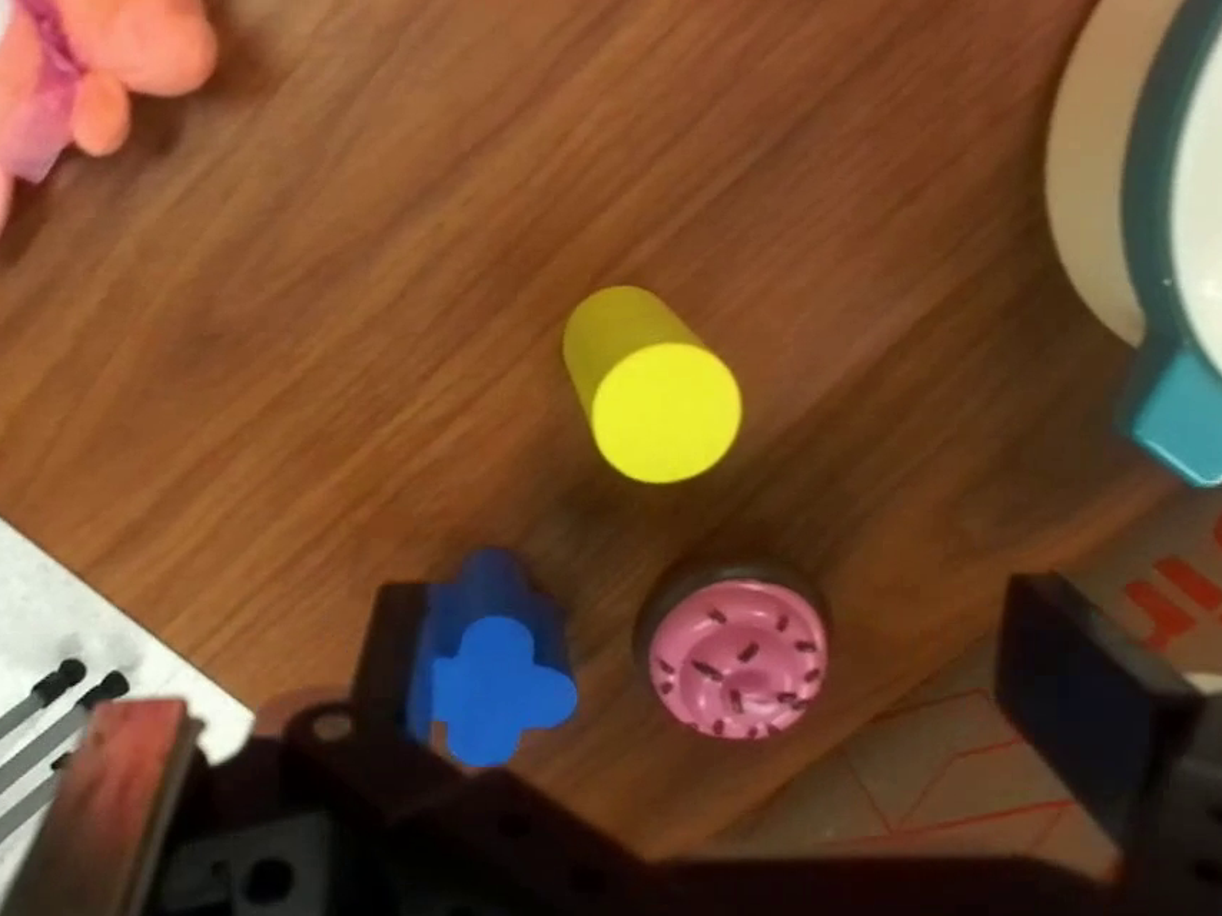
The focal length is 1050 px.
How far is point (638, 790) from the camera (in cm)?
32.2
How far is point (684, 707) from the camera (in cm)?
26.1
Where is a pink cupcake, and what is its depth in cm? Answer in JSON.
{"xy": [739, 657], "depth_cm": 24.7}
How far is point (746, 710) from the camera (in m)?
0.251
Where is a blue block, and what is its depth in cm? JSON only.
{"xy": [502, 690], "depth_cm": 25.6}
